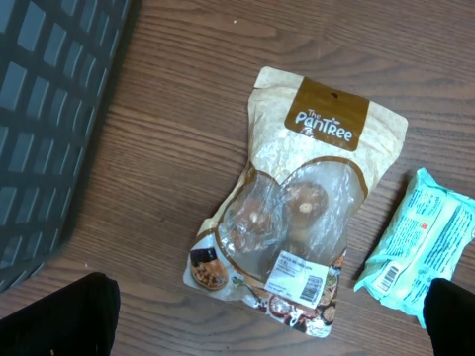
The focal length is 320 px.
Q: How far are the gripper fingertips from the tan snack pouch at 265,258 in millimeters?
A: 192 mm.
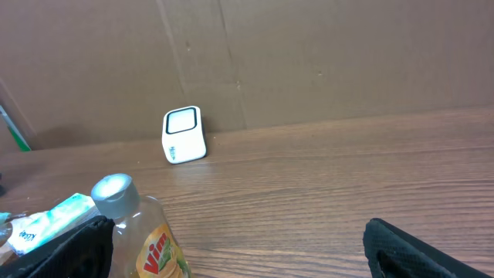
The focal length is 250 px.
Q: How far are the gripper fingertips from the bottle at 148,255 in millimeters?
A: 152 mm.
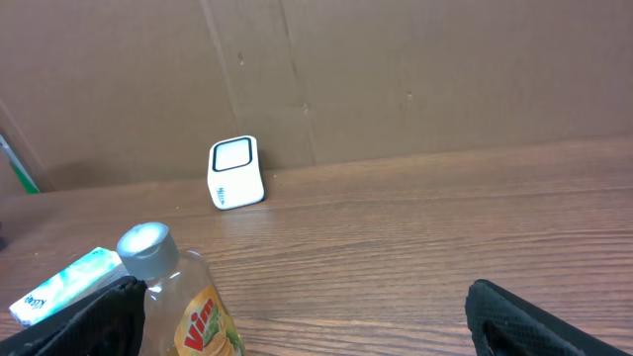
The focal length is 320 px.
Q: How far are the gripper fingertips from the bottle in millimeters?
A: 153 mm.
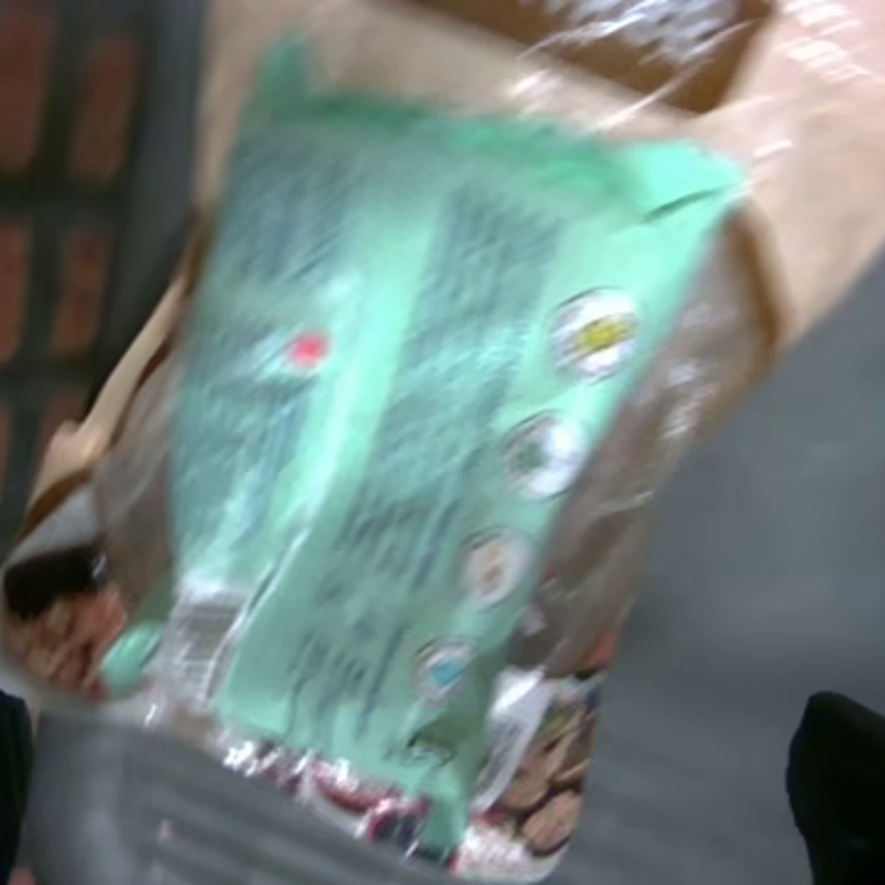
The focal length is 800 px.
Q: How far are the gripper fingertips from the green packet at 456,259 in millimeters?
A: 66 mm.
